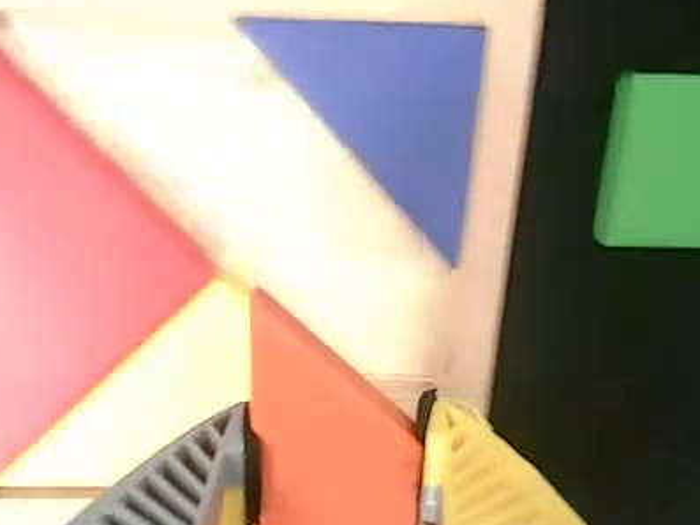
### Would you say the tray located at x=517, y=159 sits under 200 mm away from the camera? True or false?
true

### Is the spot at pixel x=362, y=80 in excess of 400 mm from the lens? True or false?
false

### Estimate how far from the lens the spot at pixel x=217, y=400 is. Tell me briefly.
Depth: 176 mm.

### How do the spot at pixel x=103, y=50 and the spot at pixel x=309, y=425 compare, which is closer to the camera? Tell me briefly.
Closer: the spot at pixel x=309, y=425

